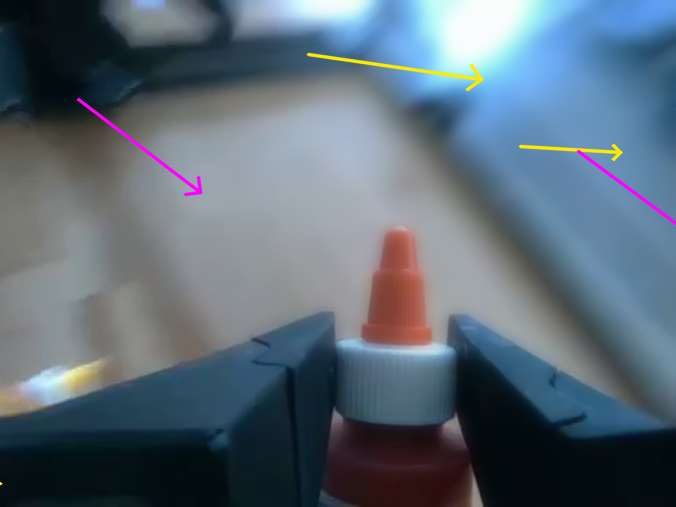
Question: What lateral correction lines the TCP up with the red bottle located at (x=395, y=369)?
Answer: 3 millimetres to the left

